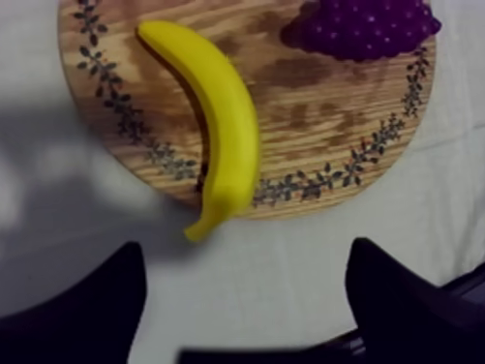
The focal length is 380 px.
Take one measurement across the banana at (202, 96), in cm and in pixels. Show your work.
True size ~ 14.3 cm
Endpoints: (186, 27), (230, 217)
Size in the image = sqrt((230 - 186)**2 + (217 - 27)**2) = 195 px
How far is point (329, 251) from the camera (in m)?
0.320
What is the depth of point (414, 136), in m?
0.332
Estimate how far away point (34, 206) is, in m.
0.256
